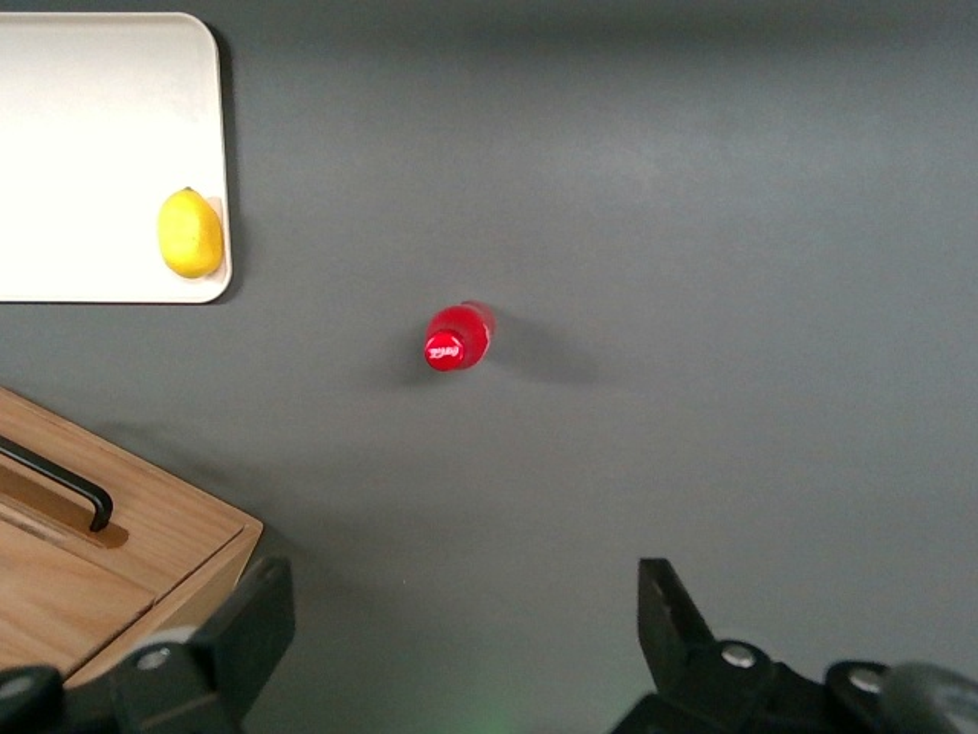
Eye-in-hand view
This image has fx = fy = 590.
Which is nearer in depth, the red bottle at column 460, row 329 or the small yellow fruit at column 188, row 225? The red bottle
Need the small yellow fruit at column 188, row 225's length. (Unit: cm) Around 8.3 cm
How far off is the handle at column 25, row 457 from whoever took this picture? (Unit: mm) Around 488 mm
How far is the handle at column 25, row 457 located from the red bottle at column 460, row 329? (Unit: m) Around 0.386 m
